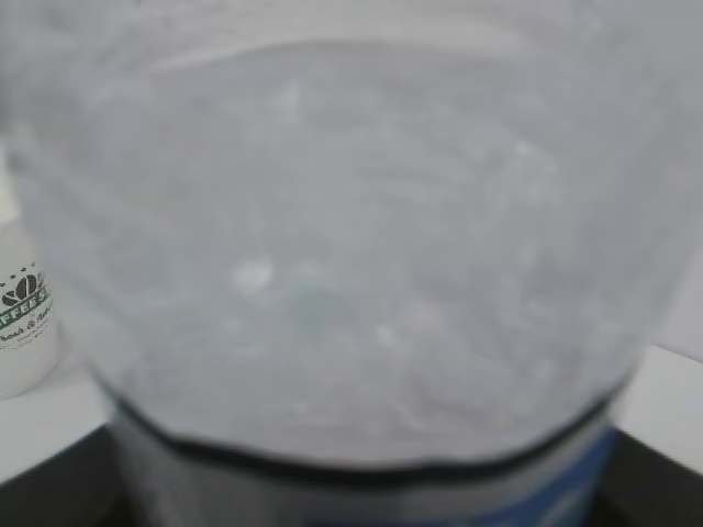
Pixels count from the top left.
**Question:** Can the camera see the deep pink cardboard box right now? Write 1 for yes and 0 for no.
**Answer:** 0

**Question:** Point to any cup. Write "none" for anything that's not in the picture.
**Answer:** (23,329)

